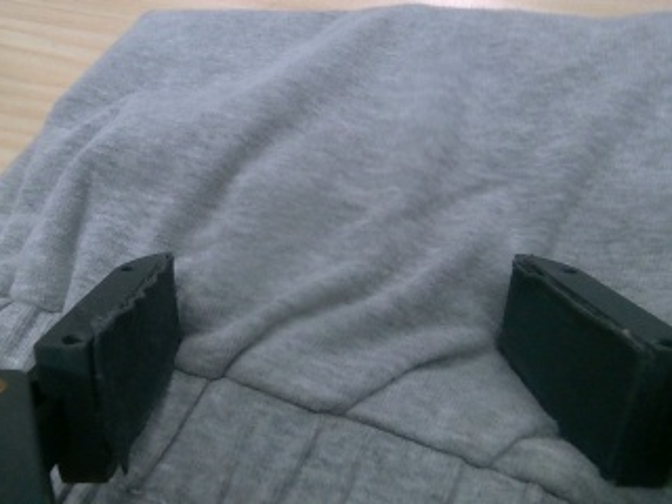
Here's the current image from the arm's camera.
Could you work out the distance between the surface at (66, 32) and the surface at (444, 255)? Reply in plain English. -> I get 8 inches.
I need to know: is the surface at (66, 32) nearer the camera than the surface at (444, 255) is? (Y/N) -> N
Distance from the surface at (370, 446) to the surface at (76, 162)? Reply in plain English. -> I get 4 inches.
